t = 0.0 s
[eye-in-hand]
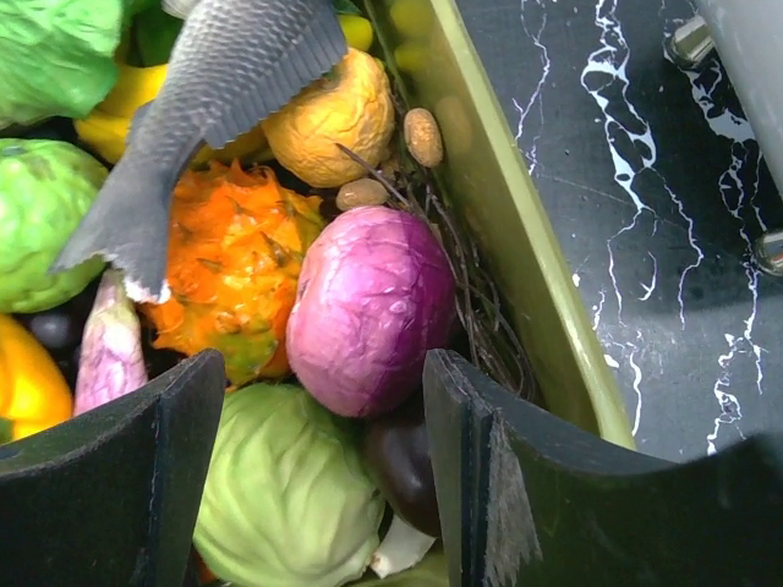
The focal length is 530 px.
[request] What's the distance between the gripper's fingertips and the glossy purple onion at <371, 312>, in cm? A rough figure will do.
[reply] About 2 cm.
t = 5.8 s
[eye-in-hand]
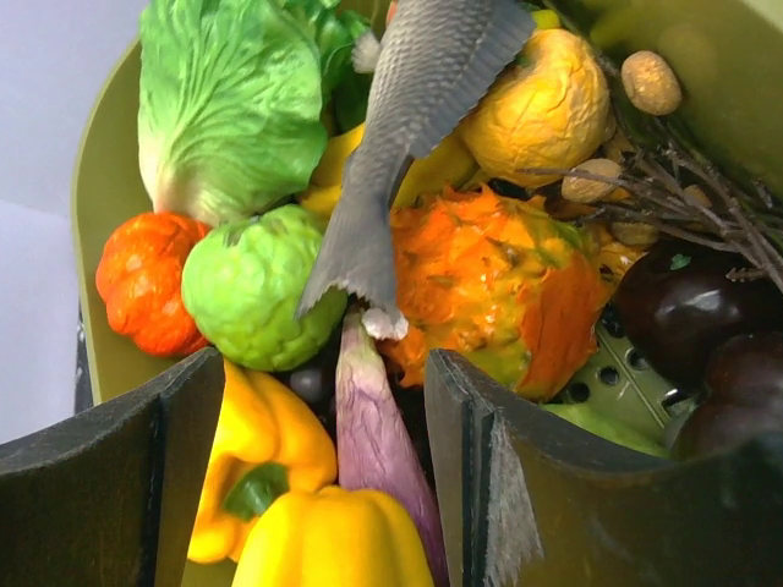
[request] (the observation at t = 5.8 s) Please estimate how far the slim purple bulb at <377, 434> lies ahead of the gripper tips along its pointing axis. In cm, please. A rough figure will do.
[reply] About 1 cm.
